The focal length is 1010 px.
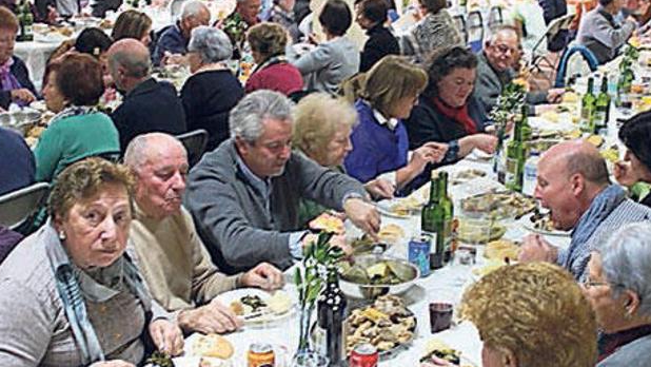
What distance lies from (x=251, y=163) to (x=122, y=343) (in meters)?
1.00

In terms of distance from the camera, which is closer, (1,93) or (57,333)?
(57,333)

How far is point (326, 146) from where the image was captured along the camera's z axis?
388 cm

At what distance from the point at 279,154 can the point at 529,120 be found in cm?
250

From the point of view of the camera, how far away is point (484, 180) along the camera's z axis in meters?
4.30

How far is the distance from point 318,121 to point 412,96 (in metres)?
0.66

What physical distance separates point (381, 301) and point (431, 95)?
2.33 meters

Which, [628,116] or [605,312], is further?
[628,116]

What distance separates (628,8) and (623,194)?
718 centimetres

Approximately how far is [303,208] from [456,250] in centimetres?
74

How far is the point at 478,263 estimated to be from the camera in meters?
3.27

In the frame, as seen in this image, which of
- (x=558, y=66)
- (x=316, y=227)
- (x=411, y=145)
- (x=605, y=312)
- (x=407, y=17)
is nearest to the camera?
(x=605, y=312)

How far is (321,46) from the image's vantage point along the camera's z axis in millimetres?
6573

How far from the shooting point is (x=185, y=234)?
3114 millimetres

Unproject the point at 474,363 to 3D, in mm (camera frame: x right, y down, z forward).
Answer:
(369, 444, 2480)

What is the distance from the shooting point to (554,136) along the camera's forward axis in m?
5.13

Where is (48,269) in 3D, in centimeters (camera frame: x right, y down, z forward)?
(-65, 20, 238)

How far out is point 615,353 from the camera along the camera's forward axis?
7.12ft

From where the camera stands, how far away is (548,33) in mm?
9324

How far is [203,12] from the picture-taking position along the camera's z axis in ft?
23.2

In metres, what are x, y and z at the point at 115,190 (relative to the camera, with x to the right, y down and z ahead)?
(-0.51, 0.02, 2.47)

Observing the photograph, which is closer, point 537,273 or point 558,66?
point 537,273

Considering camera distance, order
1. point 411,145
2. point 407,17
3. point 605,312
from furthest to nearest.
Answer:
1. point 407,17
2. point 411,145
3. point 605,312
